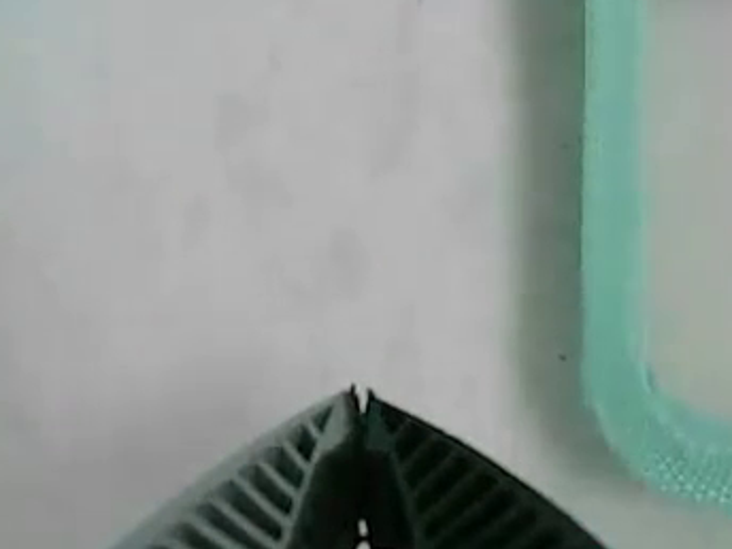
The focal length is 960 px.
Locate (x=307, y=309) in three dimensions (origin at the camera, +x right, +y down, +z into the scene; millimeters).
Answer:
(-11, 7, 190)

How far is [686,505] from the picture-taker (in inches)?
6.33

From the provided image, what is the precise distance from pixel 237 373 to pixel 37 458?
4.3 cm

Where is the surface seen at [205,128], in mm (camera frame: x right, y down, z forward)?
(-34, -31, 207)

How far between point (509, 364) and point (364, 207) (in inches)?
1.72

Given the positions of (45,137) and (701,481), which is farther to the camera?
(45,137)

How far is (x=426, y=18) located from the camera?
0.658 feet

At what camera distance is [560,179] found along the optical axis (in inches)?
7.21

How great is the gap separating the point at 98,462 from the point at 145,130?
7.0cm

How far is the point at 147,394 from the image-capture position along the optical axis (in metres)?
0.19

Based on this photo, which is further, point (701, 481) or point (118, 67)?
point (118, 67)

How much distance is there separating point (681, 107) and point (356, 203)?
0.07 metres

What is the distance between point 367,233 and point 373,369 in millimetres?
28

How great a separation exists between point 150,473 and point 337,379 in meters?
0.04

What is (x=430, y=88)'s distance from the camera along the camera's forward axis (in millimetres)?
196

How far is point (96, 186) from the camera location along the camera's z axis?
0.21 metres

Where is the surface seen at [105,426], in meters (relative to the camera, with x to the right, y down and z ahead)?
(-0.051, 0.030, 0.194)

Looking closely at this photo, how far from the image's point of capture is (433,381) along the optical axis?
17.8cm

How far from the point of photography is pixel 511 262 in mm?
181

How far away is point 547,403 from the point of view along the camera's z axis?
0.17 metres
